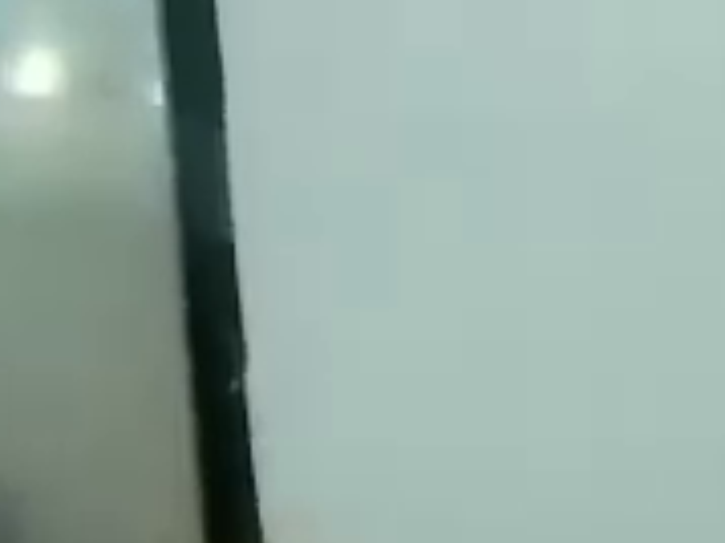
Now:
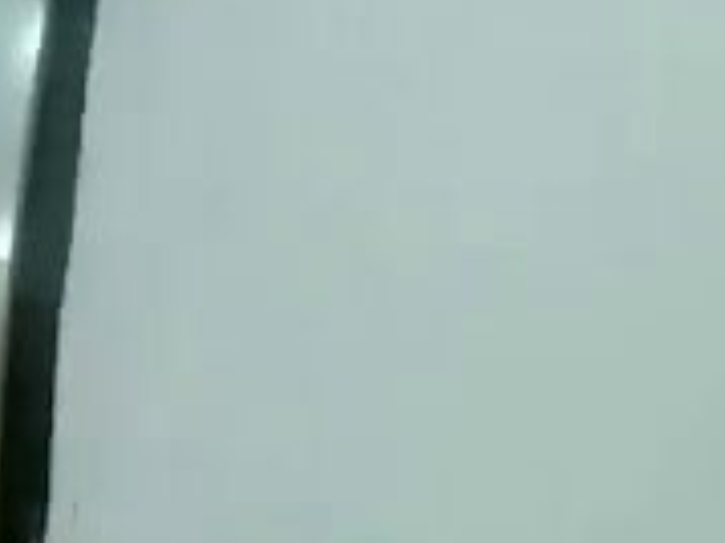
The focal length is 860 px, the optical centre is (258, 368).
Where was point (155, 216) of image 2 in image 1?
[309, 29]
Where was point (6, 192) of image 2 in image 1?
[149, 37]
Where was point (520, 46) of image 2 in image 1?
out of view
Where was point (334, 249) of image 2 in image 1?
[497, 25]
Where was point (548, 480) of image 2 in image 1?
out of view
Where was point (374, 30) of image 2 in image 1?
out of view
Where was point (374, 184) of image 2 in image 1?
out of view
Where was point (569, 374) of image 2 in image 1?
out of view
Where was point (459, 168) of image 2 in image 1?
out of view
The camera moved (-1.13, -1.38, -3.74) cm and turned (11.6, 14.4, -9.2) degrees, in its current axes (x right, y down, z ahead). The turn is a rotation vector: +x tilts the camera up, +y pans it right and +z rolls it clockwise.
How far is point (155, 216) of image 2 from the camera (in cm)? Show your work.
In image 1: (309, 29)
Lens distortion: too large to triangulate
Estimated depth ≈ 88.5 cm
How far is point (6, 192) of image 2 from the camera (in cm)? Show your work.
In image 1: (149, 37)
Lens distortion: too large to triangulate
Estimated depth ≈ 98.8 cm
